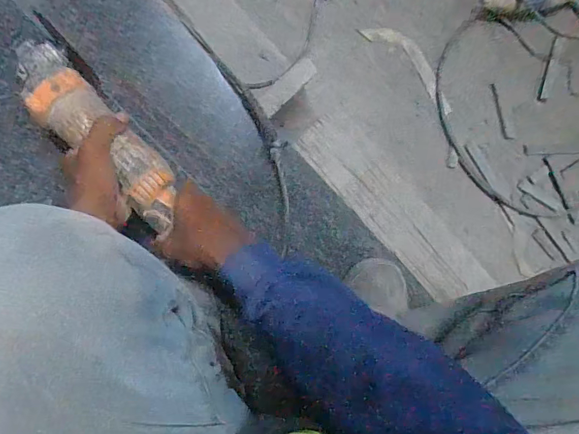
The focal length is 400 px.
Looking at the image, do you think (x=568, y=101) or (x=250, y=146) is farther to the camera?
(x=568, y=101)

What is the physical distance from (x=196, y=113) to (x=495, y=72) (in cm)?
56.3

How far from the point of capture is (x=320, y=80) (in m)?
0.736

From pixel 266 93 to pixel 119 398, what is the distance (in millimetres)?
490

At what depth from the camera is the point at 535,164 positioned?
786mm

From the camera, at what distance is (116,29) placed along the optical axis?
1.769 feet

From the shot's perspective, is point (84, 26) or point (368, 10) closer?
point (84, 26)

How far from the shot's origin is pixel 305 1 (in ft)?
2.265

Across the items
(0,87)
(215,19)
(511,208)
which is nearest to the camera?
(0,87)

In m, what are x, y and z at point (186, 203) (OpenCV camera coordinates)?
(-0.148, -0.020, 0.577)

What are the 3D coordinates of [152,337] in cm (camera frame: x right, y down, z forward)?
(-7.0, 6.2, 20.6)

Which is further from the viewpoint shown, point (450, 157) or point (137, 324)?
point (450, 157)

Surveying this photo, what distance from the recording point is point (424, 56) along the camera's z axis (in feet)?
2.449

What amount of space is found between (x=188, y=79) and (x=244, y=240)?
0.793 ft

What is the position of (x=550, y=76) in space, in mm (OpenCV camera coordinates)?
(489, -264, 753)

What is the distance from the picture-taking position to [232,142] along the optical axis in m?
0.582

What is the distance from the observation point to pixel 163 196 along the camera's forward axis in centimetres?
46.9

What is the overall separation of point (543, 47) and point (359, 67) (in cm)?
33.8

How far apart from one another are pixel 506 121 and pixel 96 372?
31.94 inches

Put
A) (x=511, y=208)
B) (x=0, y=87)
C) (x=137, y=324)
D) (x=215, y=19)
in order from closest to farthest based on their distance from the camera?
(x=137, y=324) → (x=0, y=87) → (x=215, y=19) → (x=511, y=208)

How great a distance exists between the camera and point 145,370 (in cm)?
20.2

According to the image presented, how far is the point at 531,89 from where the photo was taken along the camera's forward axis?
0.761 meters

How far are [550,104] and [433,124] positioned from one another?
235mm
